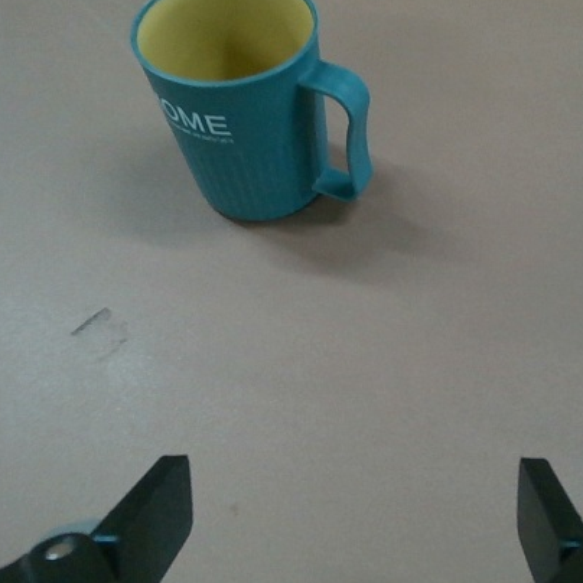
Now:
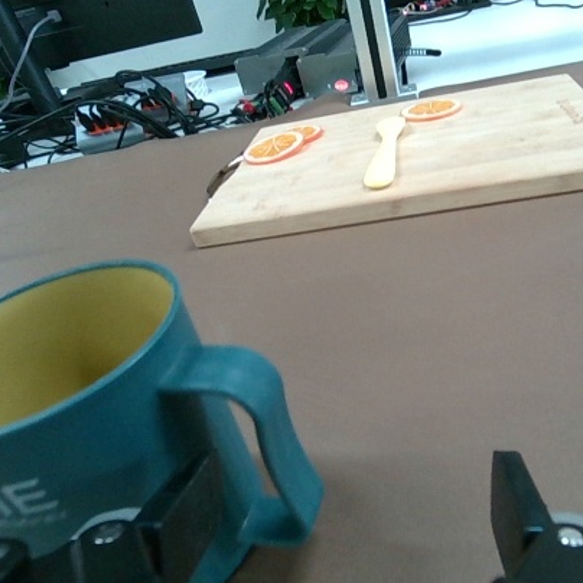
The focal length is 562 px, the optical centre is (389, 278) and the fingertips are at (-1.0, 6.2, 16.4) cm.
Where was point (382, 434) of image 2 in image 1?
[416, 152]
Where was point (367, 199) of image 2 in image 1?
out of view
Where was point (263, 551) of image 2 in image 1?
[325, 199]
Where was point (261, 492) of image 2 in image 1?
[331, 165]
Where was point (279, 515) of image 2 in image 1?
[340, 183]
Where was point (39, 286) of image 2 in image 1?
out of view
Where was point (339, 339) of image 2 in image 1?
[403, 73]
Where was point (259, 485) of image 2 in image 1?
[329, 160]
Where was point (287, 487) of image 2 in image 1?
[354, 168]
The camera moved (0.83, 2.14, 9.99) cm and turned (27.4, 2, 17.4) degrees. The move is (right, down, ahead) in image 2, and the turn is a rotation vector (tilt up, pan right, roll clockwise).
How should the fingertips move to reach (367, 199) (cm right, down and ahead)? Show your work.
Same point in image 1: out of view, so can't triangulate
Depth by eye: about 39.9 cm
Right of the camera = (x - centre x) * depth / focal length = (367 - 389) * 39.9 / 562 = -1.6 cm
Down from the camera = (y - centre y) * depth / focal length = (199 - 278) * 39.9 / 562 = -5.6 cm
From the fingertips = (right, down, depth) - fingertips = (-1.6, -5.6, 39.9) - (-1.0, 6.2, 16.4) = (-0.6, -11.8, 23.5) cm
Is that point where the fingertips would close? no
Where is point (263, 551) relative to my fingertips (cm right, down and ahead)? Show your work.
Same point in image 1: (325, 199)
Lens distortion: small
With the camera's turn undone = (325, 199) rotated by (-27.4, -2, -17.4) degrees = (322, 500)
Shift in x = 322 - 263 = 59 px
Pixels from centre = 322 - 389 = -67 px
Depth = (focal length * move right - pixels from centre * move ahead) / shift = (562 * 0.83 - (-67) * 9.99) / 59 = (466.46 - (-669.33)) / 59 = 1135.79 / 59 = 19.3 cm
Right of the camera = (x - centre x) * depth / focal length = (263 - 389) * 19.3 / 562 = -4.3 cm
Down from the camera = (y - centre y) * depth / focal length = (551 - 278) * 19.3 / 562 = 9.4 cm
From the fingertips = (right, down, depth) - fingertips = (-4.3, 9.4, 19.3) - (-1.0, 6.2, 16.4) = (-3.3, 3.2, 2.9) cm
Is that point where the fingertips would close? no
